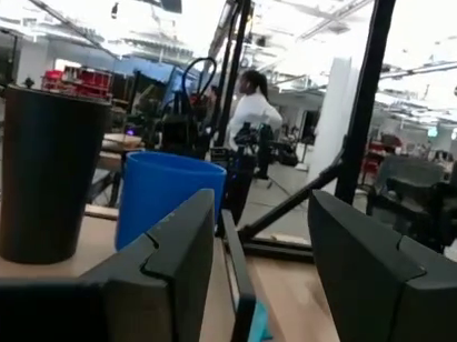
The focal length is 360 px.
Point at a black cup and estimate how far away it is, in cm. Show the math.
Position in the image: (56, 123)
Edge pixels: (31, 263), (59, 94)
Apparent span = sqrt((59 - 31)^2 + (263 - 94)^2) = 171 px
Physical span ≈ 13.1 cm
Distance = focal length * physical span / apparent span = 360 * 13.1 / 171 = 27.6 cm
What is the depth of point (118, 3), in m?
5.256
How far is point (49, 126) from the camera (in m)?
0.256
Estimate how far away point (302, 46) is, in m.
5.539
